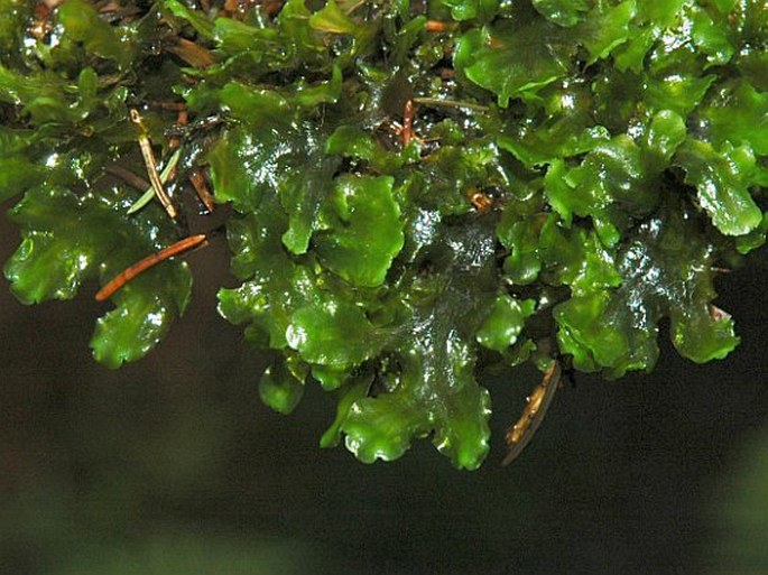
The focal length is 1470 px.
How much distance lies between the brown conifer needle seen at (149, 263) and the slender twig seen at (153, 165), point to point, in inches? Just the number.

0.4

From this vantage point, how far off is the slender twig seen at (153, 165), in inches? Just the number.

6.6

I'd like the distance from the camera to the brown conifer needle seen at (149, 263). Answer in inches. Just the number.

6.6

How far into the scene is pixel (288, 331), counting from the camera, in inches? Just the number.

6.1

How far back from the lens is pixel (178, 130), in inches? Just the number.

6.6

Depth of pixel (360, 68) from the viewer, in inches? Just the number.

6.3

